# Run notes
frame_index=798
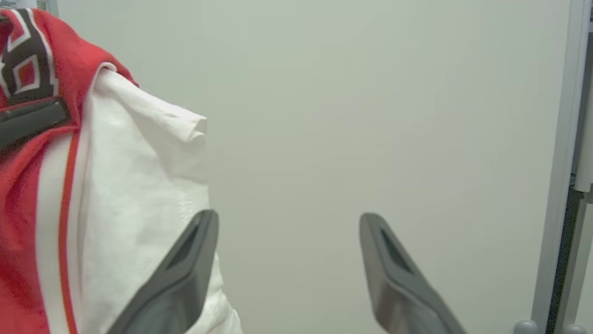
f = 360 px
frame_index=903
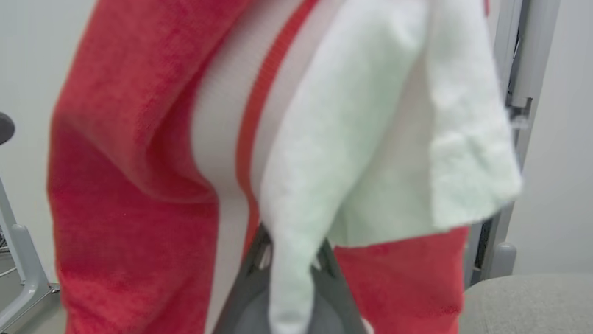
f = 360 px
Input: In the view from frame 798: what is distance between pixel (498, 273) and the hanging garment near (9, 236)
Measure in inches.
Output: 28.6
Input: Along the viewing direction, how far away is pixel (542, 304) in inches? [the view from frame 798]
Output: 25.2
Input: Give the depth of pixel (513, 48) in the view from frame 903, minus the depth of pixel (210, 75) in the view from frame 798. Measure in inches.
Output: -6.5
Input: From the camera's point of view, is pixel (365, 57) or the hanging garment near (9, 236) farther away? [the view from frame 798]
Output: pixel (365, 57)
